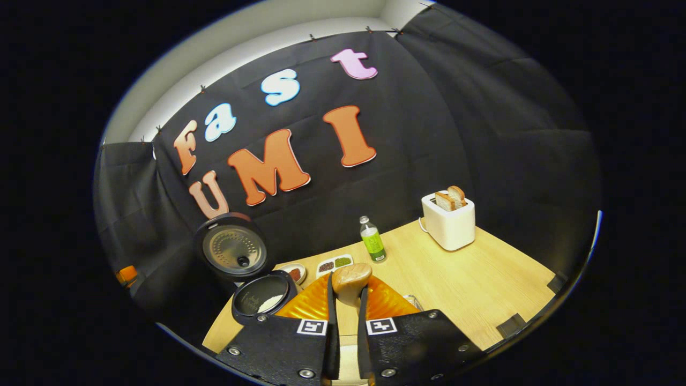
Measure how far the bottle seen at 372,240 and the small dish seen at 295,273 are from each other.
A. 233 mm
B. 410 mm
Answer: B
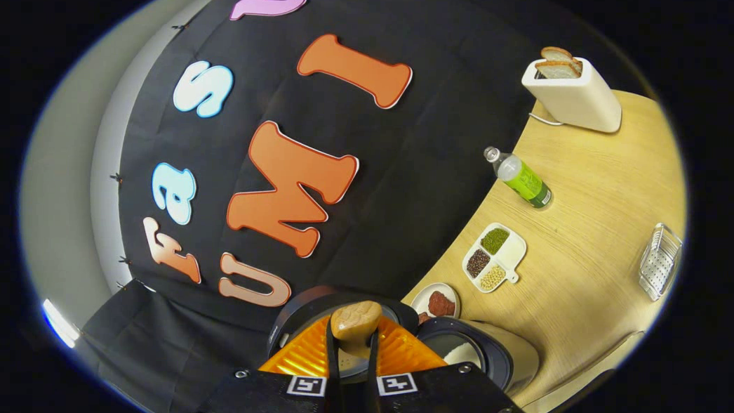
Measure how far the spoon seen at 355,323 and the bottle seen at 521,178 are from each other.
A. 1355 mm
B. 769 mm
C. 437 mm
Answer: C
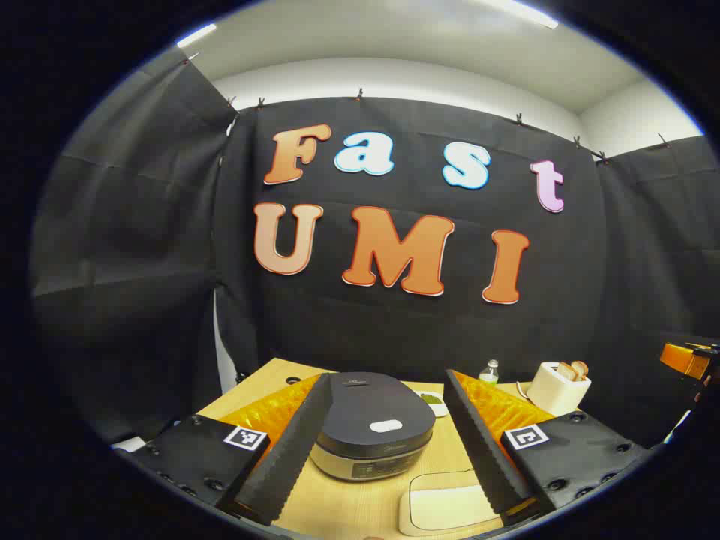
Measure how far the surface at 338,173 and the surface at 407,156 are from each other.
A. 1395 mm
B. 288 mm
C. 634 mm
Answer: B
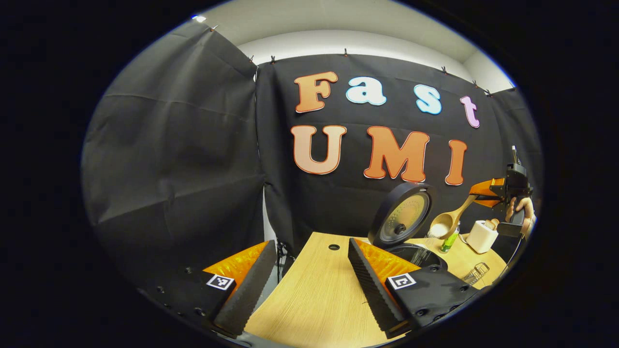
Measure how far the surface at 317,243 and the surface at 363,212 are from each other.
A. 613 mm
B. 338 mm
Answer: B
